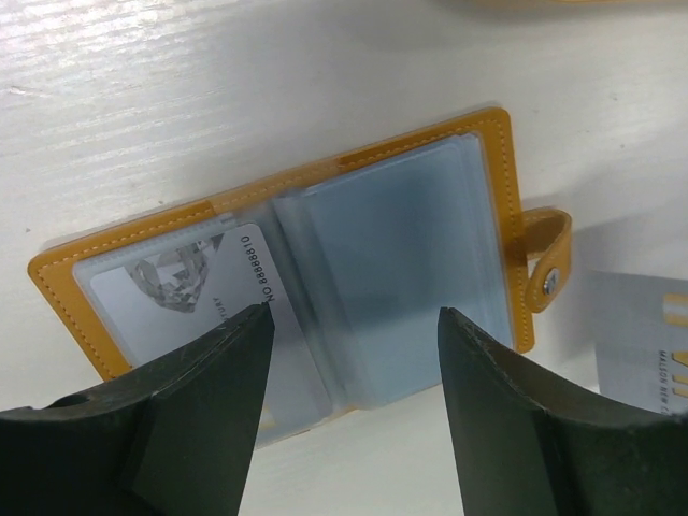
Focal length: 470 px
Please estimate how far pixel (400, 123) lies from the open card holder at (383, 247).
Options: 0.061m | 0.041m | 0.092m
=> 0.041m
How far away from the viewer does pixel (474, 472) sit?
Options: 0.065m | 0.137m | 0.094m | 0.200m
=> 0.094m
Looking at this photo, what's the depth of the open card holder at (383, 247)?
Options: 0.523m | 0.350m | 0.234m | 0.156m
=> 0.156m
Is pixel (400, 123) further away from the camera than pixel (407, 356)?
Options: Yes | No
=> No
How far into the scene is pixel (520, 306), counting from the camera?
Options: 0.184m | 0.087m
=> 0.184m
Need depth of pixel (440, 445) from the camera.
Options: 0.310m | 0.217m | 0.151m
=> 0.217m
distance camera pixel (673, 30)
Options: 0.151m | 0.308m | 0.629m
=> 0.151m
